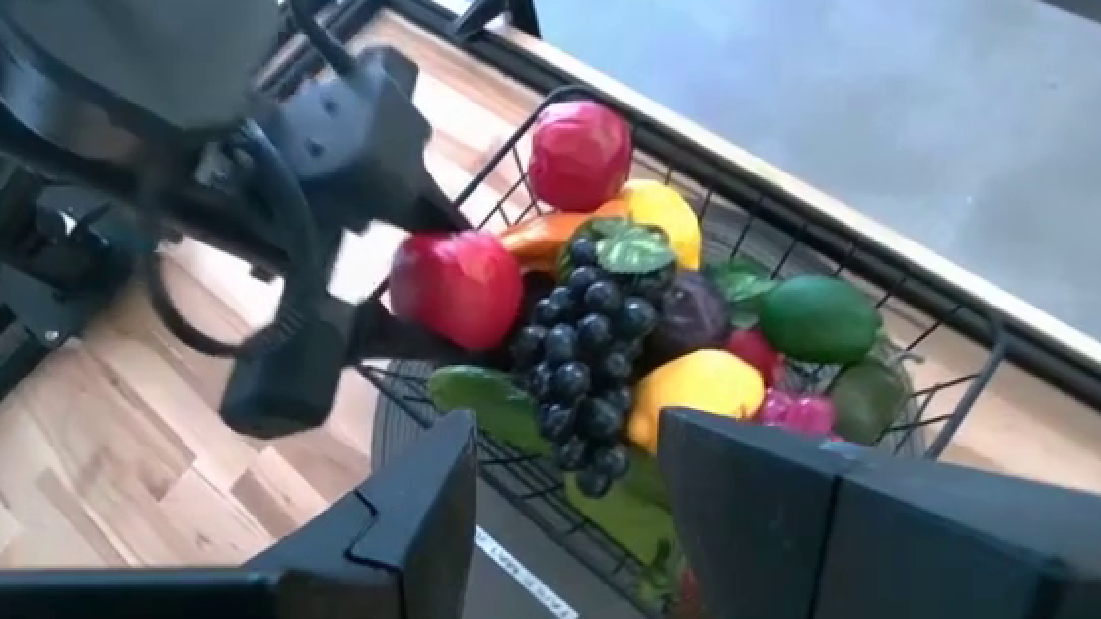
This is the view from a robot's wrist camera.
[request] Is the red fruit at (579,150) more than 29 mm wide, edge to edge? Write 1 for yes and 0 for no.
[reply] 1
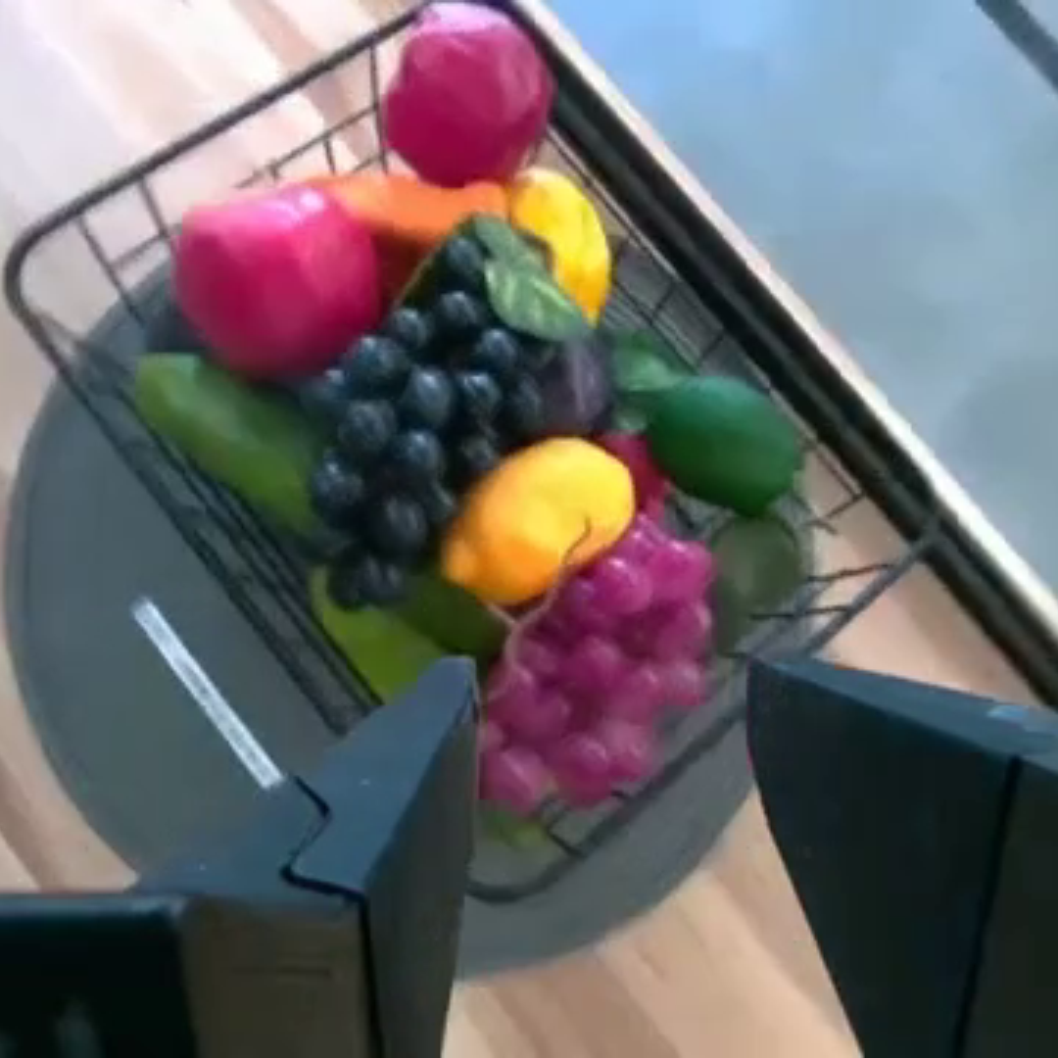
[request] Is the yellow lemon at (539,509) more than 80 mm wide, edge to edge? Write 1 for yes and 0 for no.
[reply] 0
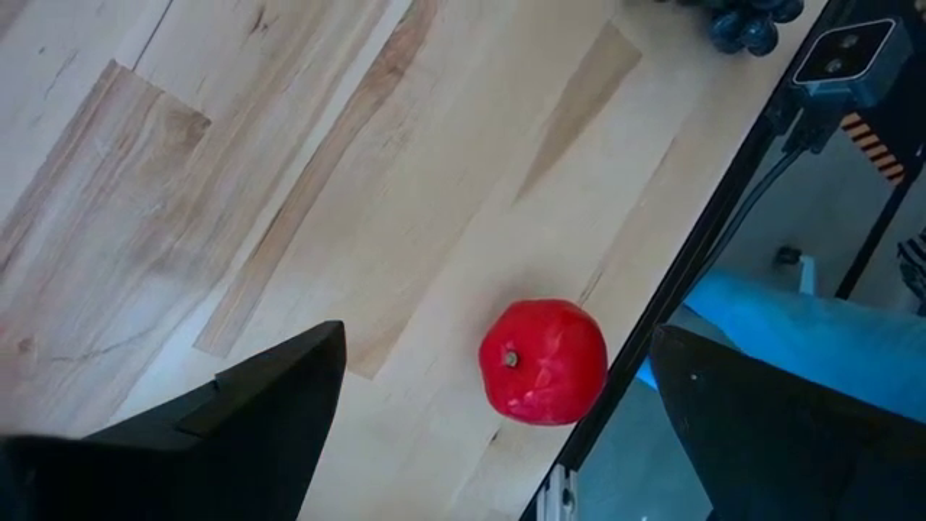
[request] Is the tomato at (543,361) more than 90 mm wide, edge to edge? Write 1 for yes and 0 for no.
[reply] 0
